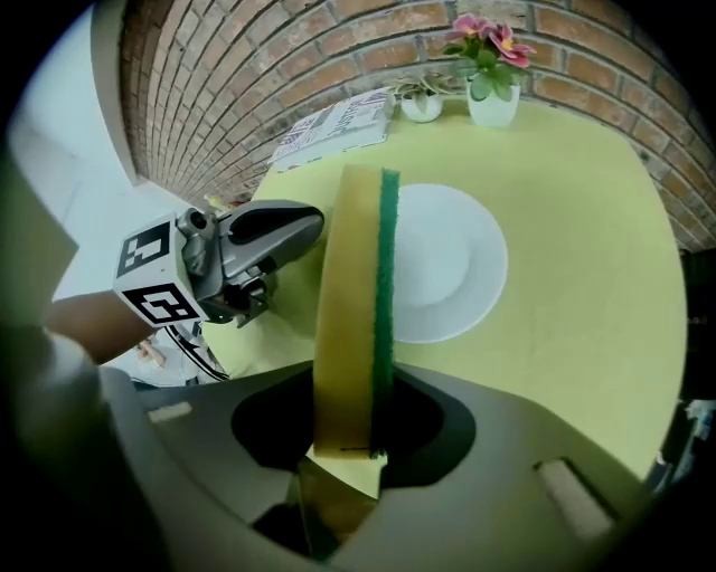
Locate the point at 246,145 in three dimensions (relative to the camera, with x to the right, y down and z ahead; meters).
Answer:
(-0.428, -0.510, 0.473)

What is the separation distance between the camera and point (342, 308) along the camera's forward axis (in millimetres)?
77

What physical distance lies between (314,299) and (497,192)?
227 mm

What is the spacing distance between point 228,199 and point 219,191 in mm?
108

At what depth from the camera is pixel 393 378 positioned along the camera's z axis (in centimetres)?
7.3

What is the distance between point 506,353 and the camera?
0.10m

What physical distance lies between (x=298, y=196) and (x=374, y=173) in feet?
0.71

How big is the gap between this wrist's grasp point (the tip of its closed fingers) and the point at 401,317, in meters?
0.06

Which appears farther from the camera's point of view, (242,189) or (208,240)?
(242,189)

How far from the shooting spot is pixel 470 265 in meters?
0.12

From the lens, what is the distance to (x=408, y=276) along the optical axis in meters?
0.15

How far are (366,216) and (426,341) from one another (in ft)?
0.33

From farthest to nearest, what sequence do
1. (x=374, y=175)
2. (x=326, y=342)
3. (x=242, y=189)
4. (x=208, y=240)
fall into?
(x=242, y=189)
(x=208, y=240)
(x=374, y=175)
(x=326, y=342)

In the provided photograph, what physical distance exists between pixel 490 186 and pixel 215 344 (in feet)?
1.60

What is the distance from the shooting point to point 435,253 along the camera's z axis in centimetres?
14.3

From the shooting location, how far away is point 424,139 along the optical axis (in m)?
0.19

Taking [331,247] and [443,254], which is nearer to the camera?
[331,247]

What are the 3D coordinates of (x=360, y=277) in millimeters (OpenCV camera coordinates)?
(1, -1, 80)

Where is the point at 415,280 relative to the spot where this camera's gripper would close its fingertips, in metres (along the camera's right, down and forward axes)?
(0.056, -0.052, 0.038)

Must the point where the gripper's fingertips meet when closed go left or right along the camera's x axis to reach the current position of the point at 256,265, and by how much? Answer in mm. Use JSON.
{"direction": "left", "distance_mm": 87}

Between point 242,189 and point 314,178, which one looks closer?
point 314,178

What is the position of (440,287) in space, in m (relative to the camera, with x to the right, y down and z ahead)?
(0.068, 0.007, 0.133)

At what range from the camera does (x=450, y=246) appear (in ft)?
0.45

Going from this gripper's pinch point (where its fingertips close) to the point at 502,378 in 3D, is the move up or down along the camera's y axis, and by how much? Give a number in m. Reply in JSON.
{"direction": "down", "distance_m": 0.024}

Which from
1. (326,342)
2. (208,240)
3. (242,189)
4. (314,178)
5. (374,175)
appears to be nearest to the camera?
(326,342)

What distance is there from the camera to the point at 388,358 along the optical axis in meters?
0.07

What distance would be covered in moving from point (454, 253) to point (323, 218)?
126 millimetres
